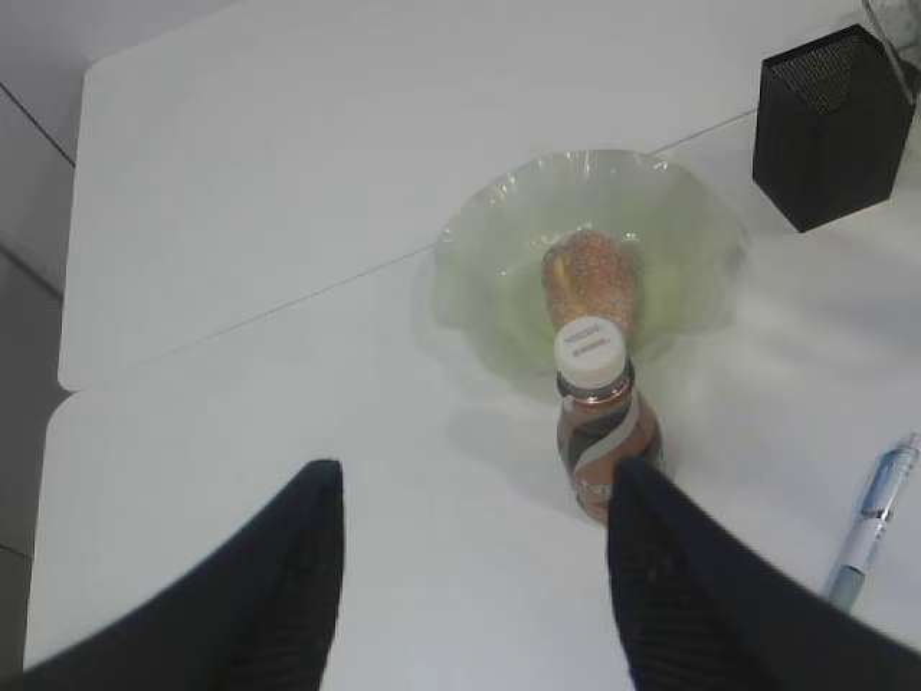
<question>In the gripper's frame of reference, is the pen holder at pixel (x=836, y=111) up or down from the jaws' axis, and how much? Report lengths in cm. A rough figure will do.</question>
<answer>up: 4</answer>
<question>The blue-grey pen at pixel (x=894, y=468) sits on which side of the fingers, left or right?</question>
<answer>right</answer>
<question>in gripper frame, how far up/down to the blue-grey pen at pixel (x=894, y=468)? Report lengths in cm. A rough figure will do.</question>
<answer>down: 15</answer>
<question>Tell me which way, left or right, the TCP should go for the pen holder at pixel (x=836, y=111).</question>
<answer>right</answer>
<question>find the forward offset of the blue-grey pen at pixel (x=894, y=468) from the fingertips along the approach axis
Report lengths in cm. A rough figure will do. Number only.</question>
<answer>25</answer>
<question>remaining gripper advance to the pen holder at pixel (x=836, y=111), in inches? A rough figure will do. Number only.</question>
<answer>14</answer>
